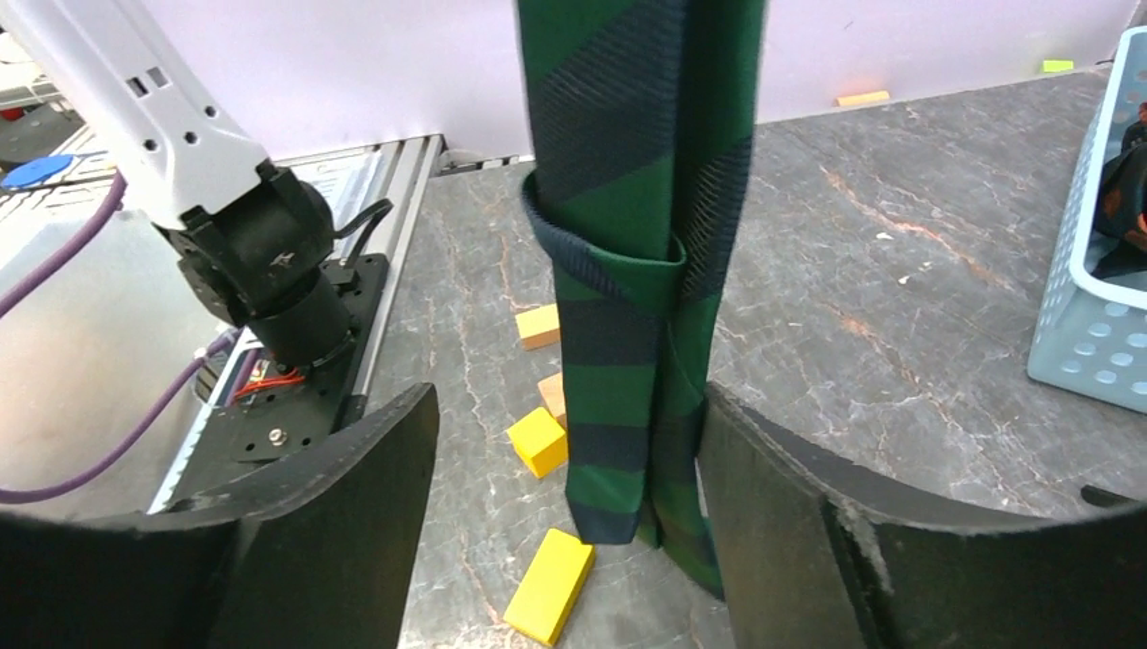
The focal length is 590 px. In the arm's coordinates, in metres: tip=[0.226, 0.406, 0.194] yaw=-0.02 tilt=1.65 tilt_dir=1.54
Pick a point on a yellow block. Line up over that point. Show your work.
Yellow block: pixel (543, 601)
Spot straight below the gripper: (620, 622)
Gap right in the picture ≈ -0.036 m
Gap up in the picture ≈ 0.007 m
Picture right, in the arm's axes = (cos(yaw), sin(yaw)) = (cos(-0.02), sin(-0.02)) = (1.000, -0.020)
Picture up, in the arm's axes = (-sin(yaw), cos(yaw)) = (0.020, 1.000)
Move = gap right · picture right + gap up · picture up = -0.036 · (1.000, -0.020) + 0.007 · (0.020, 1.000) = (-0.036, 0.008) m
Target = tip + move = (0.226, 0.406) + (-0.036, 0.008) = (0.190, 0.414) m
Length of the move = √((-0.036)² + 0.008²) = 0.037 m
Already lined up (within 0.02 m)? 0.037 ≥ 0.02, so no
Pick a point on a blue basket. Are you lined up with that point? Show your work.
Blue basket: pixel (1089, 348)
Spot straight below the gripper: (620, 622)
Gap right in the picture ≈ 0.249 m
Gap up in the picture ≈ 0.106 m
Picture right, in the arm's axes = (cos(yaw), sin(yaw)) = (cos(-0.02), sin(-0.02)) = (1.000, -0.020)
Picture up, in the arm's axes = (-sin(yaw), cos(yaw)) = (0.020, 1.000)
Move = gap right · picture right + gap up · picture up = 0.249 · (1.000, -0.020) + 0.106 · (0.020, 1.000) = (0.251, 0.101) m
Target = tip + move = (0.226, 0.406) + (0.251, 0.101) = (0.477, 0.507) m
Length of the move = √(0.251² + 0.101²) = 0.271 m
Lined up (within 0.02 m)? 0.271 ≥ 0.02, so no
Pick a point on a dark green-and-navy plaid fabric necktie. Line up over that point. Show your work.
Dark green-and-navy plaid fabric necktie: pixel (639, 64)
Spot straight below the gripper: (620, 622)
Gap right in the picture ≈ 0.022 m
Gap up in the picture ≈ -0.013 m (measured parallel to the ground, though from here the point appears above the landing spot)
Picture right, in the arm's axes = (cos(yaw), sin(yaw)) = (cos(-0.02), sin(-0.02)) = (1.000, -0.020)
Picture up, in the arm's axes = (-sin(yaw), cos(yaw)) = (0.020, 1.000)
Move = gap right · picture right + gap up · picture up = 0.022 · (1.000, -0.020) + (-0.013) · (0.020, 1.000) = (0.022, -0.013) m
Target = tip + move = (0.226, 0.406) + (0.022, -0.013) = (0.248, 0.393) m
Length of the move = √(0.022² + (-0.013)²) = 0.026 m
Already lined up (within 0.02 m)? 0.026 ≥ 0.02, so no
